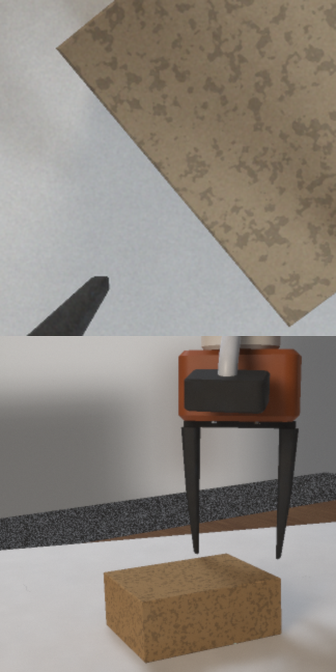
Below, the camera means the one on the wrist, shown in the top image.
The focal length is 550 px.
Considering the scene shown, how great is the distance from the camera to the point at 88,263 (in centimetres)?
18.0

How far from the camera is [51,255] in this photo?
0.595 feet

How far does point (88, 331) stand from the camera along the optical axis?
7.26 inches

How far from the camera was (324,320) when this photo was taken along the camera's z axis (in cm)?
17.5

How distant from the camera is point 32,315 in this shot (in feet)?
0.609

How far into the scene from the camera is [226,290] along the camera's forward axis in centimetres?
17.7
